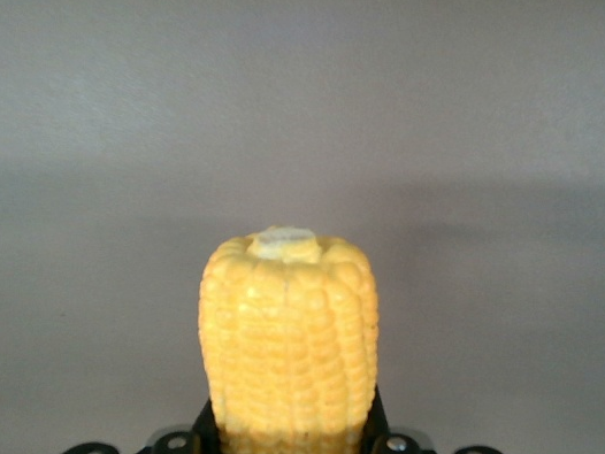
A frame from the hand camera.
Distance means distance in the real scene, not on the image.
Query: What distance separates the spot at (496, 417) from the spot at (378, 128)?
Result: 173 mm
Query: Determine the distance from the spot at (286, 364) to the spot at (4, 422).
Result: 246 mm
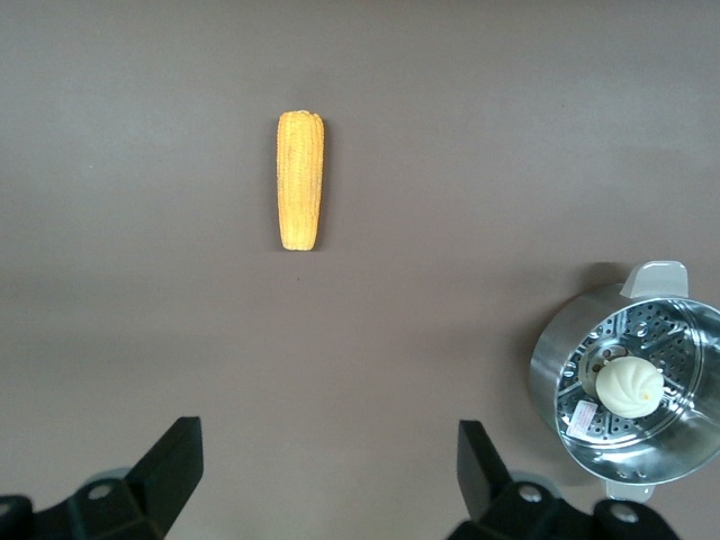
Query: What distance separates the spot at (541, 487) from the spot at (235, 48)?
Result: 525 mm
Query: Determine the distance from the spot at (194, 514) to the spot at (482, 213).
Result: 573 mm
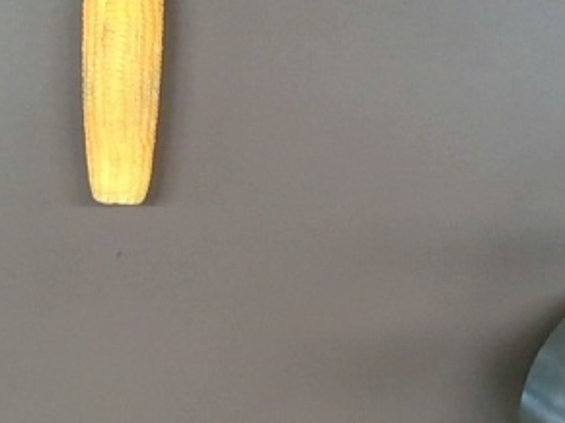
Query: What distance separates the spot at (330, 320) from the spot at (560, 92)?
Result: 232 mm
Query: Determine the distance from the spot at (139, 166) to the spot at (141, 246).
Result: 72 mm
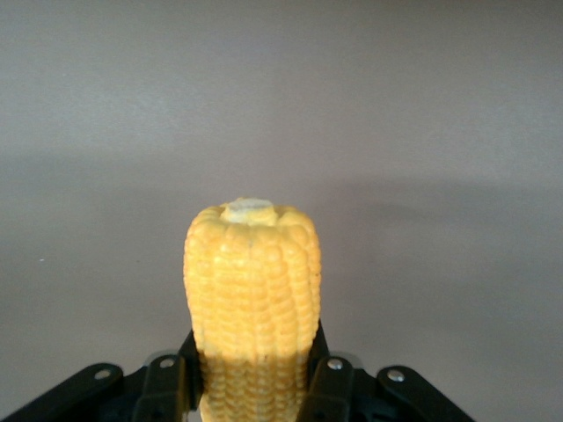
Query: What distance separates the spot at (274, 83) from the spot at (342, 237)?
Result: 123 mm
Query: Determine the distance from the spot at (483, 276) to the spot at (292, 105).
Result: 193 mm
